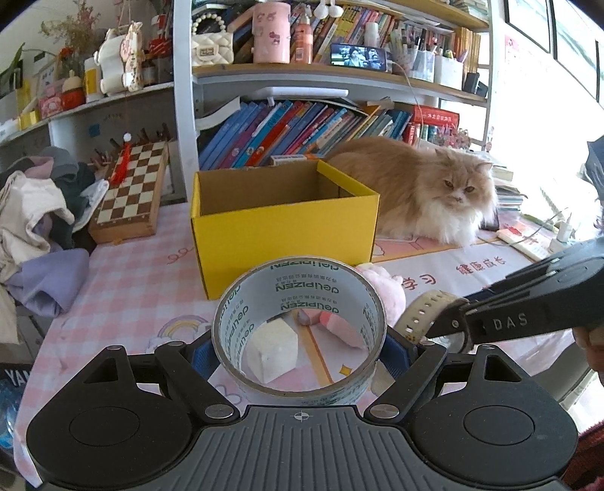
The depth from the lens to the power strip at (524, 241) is 50.5 centimetres.
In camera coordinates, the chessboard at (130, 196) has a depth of 49.1 centimetres.
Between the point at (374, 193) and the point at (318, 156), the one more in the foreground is the point at (374, 193).
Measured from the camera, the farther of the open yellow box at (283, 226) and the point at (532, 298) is the open yellow box at (283, 226).
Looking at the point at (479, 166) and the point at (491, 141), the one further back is the point at (491, 141).
